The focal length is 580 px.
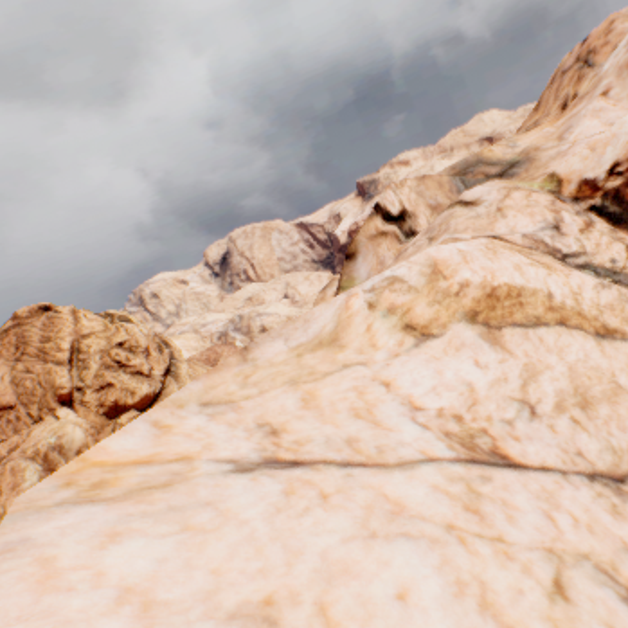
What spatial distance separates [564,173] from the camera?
44.7ft

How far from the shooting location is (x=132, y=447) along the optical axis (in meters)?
6.25

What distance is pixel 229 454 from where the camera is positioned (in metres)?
6.06

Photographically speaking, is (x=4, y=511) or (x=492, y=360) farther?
(x=4, y=511)

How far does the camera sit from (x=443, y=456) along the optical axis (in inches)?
243

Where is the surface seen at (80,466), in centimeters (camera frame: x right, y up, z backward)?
(-212, -142, -590)

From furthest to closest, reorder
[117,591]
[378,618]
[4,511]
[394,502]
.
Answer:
[4,511] > [394,502] > [117,591] > [378,618]

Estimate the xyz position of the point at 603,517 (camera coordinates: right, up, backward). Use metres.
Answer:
(3.08, -2.16, -5.72)

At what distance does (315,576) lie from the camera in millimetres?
4283

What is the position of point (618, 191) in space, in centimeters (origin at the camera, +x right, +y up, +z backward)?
(692, 279, -1203)

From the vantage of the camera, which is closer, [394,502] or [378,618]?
[378,618]

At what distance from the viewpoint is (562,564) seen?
16.0 ft

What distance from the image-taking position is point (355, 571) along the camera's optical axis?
434 cm

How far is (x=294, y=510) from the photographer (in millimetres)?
5113

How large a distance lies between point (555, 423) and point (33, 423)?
6330 centimetres

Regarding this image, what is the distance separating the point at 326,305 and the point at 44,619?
5785mm

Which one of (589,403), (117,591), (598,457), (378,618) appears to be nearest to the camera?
(378,618)

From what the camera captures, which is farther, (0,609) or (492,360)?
(492,360)

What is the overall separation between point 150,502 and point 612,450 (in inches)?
219

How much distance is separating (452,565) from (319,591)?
3.72ft

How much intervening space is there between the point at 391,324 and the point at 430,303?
0.76 metres

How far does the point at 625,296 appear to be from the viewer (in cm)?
1025

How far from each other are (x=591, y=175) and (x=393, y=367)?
831 cm
